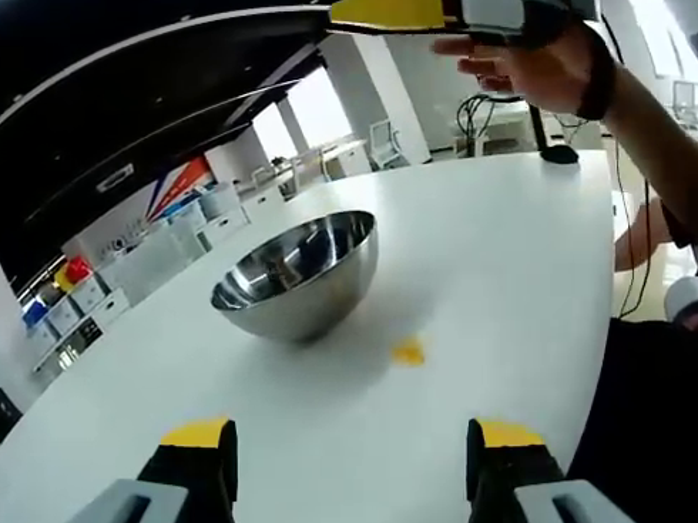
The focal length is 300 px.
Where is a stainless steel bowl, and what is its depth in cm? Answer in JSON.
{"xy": [292, 272], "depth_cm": 38.2}
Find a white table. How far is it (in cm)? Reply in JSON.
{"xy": [516, 258], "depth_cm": 30.9}
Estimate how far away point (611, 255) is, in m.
0.236
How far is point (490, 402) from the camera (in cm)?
18.2
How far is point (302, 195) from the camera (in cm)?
128.1
